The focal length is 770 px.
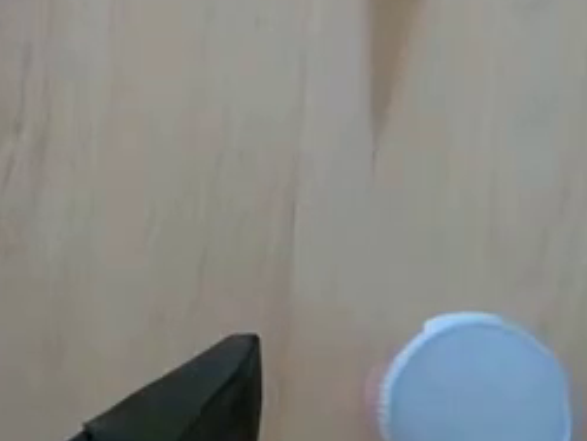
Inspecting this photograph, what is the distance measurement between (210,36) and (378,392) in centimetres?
9.0

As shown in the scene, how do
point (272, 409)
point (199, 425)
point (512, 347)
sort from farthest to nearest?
point (272, 409), point (512, 347), point (199, 425)

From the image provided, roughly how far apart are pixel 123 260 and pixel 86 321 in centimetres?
1.5

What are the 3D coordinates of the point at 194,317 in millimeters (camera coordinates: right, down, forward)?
(-21, 21, 170)

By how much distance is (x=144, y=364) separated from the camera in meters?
0.169

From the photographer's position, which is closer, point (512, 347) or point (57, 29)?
point (512, 347)

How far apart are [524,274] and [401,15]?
6.8cm

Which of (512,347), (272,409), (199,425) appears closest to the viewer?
(199,425)

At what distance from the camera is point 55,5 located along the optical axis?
18.2 cm

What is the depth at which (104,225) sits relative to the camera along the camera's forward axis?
174 mm

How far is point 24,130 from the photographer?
0.177m

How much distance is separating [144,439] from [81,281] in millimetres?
104

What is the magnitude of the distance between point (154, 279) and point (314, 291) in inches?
1.39

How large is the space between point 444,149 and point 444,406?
3.36 inches

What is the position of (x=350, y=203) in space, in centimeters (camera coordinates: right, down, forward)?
(1.3, -0.4, 17.4)

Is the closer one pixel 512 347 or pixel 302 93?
pixel 512 347

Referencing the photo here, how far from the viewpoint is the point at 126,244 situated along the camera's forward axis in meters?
0.173

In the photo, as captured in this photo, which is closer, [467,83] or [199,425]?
[199,425]

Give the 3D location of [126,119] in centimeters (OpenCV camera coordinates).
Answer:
(-3.7, -2.3, 17.8)

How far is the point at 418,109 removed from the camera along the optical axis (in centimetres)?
17.8

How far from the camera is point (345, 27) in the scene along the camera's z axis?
18.1 centimetres

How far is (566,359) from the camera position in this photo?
168mm

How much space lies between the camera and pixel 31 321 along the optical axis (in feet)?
0.559
